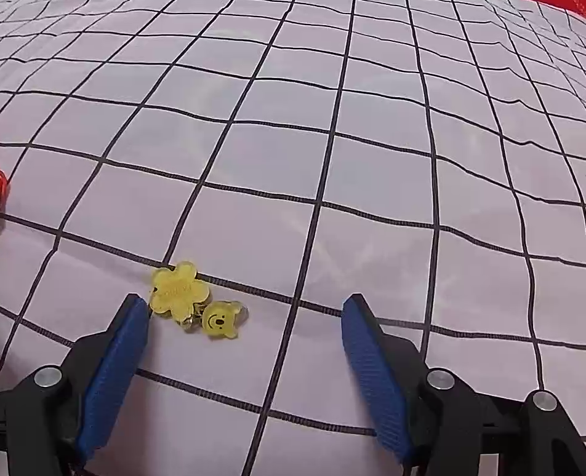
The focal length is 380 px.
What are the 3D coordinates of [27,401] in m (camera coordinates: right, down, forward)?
(-0.054, 0.036, 0.059)

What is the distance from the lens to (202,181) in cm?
14.6

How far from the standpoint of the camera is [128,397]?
4.00 inches

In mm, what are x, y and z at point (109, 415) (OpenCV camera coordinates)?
(-42, 43, 75)

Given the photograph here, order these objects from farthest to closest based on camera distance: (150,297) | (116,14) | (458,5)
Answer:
(458,5), (116,14), (150,297)

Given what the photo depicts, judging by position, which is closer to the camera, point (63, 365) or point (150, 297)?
point (63, 365)

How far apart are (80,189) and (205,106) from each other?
71 millimetres

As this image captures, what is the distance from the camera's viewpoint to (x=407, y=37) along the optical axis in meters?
0.230

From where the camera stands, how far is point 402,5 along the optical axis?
0.874ft

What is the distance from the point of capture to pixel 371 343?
0.096m

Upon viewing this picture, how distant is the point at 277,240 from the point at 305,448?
71 millimetres

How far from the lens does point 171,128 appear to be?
161 mm

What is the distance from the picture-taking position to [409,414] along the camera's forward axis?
0.073m

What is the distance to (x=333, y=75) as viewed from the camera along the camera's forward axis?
192 millimetres

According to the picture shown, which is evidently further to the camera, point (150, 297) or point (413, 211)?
point (413, 211)

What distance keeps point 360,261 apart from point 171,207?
0.073 metres

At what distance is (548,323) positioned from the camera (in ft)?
0.395

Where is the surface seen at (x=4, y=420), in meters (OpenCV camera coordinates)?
(-0.060, 0.041, 0.057)

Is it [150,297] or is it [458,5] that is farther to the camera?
[458,5]

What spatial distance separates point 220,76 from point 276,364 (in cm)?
14.9

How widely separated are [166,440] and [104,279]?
0.060 meters

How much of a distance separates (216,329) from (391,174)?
0.309 feet

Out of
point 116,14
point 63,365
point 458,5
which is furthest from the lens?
point 458,5
